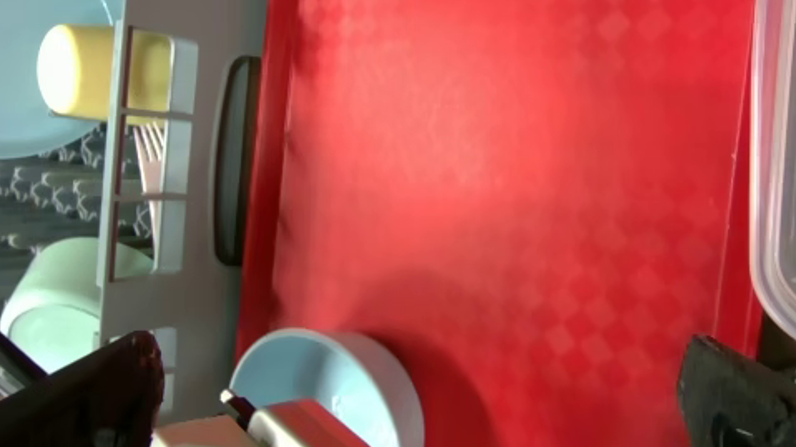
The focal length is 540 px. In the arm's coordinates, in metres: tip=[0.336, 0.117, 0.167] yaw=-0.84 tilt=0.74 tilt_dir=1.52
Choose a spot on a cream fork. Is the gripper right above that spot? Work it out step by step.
Cream fork: at (152, 150)
Going straight down, the gripper lands at: (632, 261)
Offset right in the image ≈ -0.285 m
Offset up in the image ≈ 0.057 m
Image right, in the arm's axes = (cos(yaw), sin(yaw)) = (cos(-0.84), sin(-0.84)) = (0.667, -0.745)
Image up, in the arm's axes = (-sin(yaw), cos(yaw)) = (0.745, 0.667)
Move = offset right * image right + offset up * image up = -0.285 * (0.667, -0.745) + 0.057 * (0.745, 0.667) = (-0.148, 0.250) m
New position = tip + move = (0.336, 0.117) + (-0.148, 0.250) = (0.188, 0.367) m
Distance to move = sqrt((-0.148)^2 + 0.250^2) = 0.291 m
Lined up (within 0.02 m)? 0.291 >= 0.02, so no
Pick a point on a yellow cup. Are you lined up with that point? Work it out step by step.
Yellow cup: at (83, 67)
Going straight down, the gripper lands at: (632, 261)
Offset right in the image ≈ -0.295 m
Offset up in the image ≈ 0.104 m
Image right, in the arm's axes = (cos(yaw), sin(yaw)) = (cos(-0.84), sin(-0.84)) = (0.667, -0.745)
Image up, in the arm's axes = (-sin(yaw), cos(yaw)) = (0.745, 0.667)
Move = offset right * image right + offset up * image up = -0.295 * (0.667, -0.745) + 0.104 * (0.745, 0.667) = (-0.119, 0.289) m
New position = tip + move = (0.336, 0.117) + (-0.119, 0.289) = (0.217, 0.406) m
Distance to move = sqrt((-0.119)^2 + 0.289^2) = 0.313 m
Lined up (within 0.02 m)? 0.313 >= 0.02, so no
